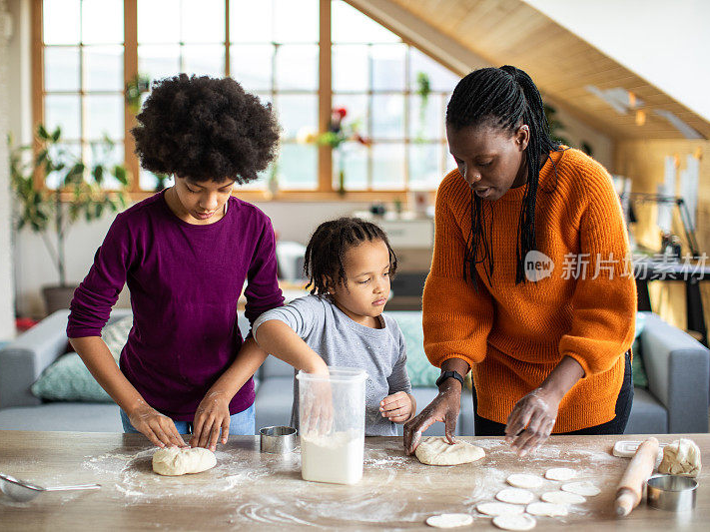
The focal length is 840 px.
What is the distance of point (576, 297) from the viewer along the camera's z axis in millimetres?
1576

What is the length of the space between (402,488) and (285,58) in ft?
20.1

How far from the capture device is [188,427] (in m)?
1.74

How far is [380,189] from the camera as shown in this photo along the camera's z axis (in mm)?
7272

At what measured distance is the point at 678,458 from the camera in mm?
1478

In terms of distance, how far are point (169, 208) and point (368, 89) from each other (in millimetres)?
5700

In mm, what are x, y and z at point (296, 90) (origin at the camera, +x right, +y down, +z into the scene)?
(-502, -1495, 7163)

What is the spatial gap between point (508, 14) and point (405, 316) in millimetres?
1893

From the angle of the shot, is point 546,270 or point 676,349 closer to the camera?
point 546,270

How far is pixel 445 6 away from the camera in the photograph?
546 cm

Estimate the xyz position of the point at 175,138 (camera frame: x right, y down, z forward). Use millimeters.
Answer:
(-320, -227, 1496)

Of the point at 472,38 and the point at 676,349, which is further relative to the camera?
the point at 472,38

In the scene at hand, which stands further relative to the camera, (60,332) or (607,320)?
(60,332)

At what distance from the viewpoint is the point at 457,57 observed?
21.2ft

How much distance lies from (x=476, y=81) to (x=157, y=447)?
0.91 meters

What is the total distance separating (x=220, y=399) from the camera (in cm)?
161

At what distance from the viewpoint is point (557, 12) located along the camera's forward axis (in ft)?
13.0

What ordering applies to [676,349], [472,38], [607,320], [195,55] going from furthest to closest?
[195,55]
[472,38]
[676,349]
[607,320]

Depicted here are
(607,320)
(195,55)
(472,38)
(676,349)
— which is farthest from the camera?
(195,55)

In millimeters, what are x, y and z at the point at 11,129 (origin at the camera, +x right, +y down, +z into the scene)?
(-2859, -1139, 6983)

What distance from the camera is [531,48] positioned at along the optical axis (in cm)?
492

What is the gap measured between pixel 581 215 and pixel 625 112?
3.92m

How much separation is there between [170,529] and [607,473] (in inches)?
29.8
